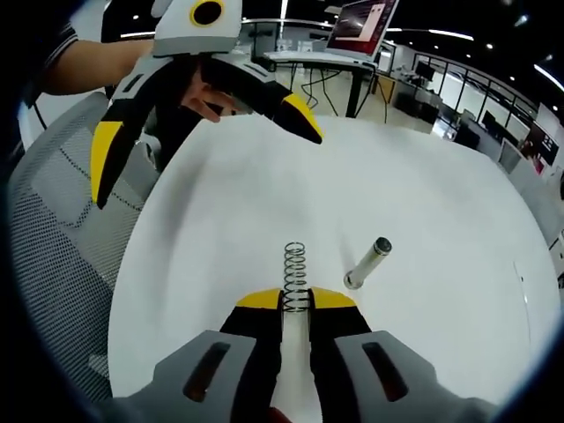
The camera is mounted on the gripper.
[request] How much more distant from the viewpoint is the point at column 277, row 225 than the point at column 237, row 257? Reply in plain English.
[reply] Seen from the camera, the point at column 277, row 225 lies further off than the point at column 237, row 257 by about 27 mm.
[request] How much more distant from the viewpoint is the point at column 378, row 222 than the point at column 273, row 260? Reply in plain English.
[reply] Seen from the camera, the point at column 378, row 222 lies further off than the point at column 273, row 260 by about 34 mm.
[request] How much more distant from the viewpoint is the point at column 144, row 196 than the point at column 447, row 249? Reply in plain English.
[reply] Seen from the camera, the point at column 144, row 196 lies further off than the point at column 447, row 249 by about 40 mm.
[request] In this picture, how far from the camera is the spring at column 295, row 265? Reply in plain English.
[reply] Relative to the camera, the spring at column 295, row 265 sits at a depth of 149 mm.
